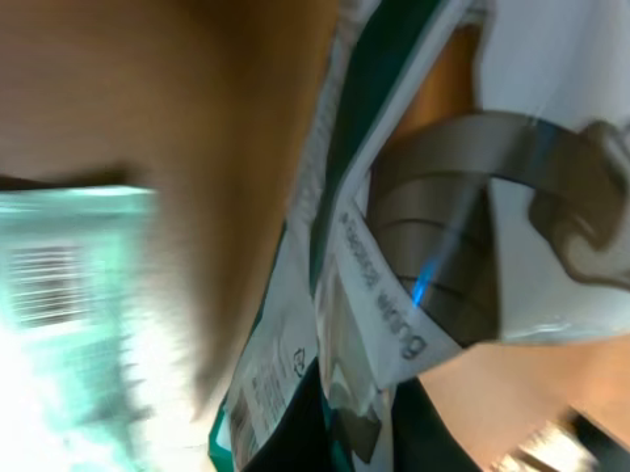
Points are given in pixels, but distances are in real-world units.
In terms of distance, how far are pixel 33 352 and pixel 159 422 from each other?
6.5cm

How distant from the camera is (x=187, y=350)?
19.0cm

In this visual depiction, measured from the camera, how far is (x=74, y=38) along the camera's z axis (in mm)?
131

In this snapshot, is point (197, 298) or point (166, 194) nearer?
point (166, 194)

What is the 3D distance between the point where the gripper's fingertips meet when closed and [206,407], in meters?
0.137

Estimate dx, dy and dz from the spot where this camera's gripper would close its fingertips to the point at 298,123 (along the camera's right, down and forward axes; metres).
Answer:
(-0.015, -0.079, 0.077)

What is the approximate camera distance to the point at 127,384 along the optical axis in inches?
7.24

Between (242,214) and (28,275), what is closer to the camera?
(28,275)

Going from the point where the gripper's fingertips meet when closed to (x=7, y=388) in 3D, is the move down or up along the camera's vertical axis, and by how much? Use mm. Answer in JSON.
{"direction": "down", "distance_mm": 20}

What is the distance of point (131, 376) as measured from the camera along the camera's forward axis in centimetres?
18.3

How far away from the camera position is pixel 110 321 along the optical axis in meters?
0.170

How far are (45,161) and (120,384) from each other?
94mm

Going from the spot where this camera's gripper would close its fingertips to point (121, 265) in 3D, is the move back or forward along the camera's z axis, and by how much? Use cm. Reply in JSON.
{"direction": "forward", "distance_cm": 6.9}

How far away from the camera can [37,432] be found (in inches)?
6.83

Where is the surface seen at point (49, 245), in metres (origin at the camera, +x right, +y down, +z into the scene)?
(-0.088, 0.003, 0.150)

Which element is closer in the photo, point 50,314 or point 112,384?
point 50,314

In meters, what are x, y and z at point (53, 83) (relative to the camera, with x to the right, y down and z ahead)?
(-0.077, -0.045, 0.133)

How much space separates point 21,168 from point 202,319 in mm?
87

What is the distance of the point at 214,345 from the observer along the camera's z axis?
19.6 centimetres

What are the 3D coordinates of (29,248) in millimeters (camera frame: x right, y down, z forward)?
(-93, 4, 148)

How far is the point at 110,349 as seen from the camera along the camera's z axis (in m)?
0.174

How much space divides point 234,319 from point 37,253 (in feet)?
0.260

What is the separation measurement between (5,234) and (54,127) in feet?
0.123

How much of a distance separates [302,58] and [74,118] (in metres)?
0.080

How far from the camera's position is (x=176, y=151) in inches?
6.13
